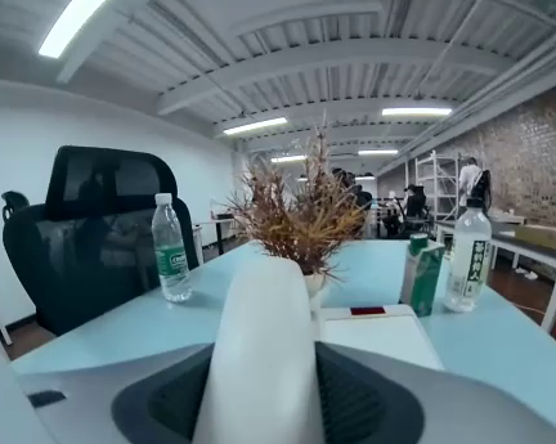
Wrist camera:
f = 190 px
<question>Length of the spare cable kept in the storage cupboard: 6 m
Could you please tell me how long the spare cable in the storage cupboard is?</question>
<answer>The spare cable is 6 m long.</answer>
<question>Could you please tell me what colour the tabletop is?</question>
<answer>The tabletop is light blue.</answer>
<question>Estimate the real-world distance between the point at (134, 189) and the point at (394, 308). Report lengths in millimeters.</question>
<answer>592 mm.</answer>
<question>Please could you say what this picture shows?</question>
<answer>The picture shows a wide-angle view across a light blue table with bottles, a carton and a dried plant in an open office or workshop.</answer>
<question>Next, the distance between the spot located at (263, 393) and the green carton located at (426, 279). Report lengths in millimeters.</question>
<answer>286 mm.</answer>
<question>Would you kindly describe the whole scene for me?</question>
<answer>A light blue table stands in a large indoor workspace, with two bottles, a green carton, a white flat object and a dried plant arrangement on it. A black mesh office chair is beside the table on the left, and part of the gripper fills the bottom of the view. Behind, there are more desks, a few people, a white shelving rack and a brick wall under a white ceiling with bright strip lights.</answer>
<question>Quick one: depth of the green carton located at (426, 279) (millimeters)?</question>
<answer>240 mm.</answer>
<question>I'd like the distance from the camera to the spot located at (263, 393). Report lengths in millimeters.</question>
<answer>66 mm.</answer>
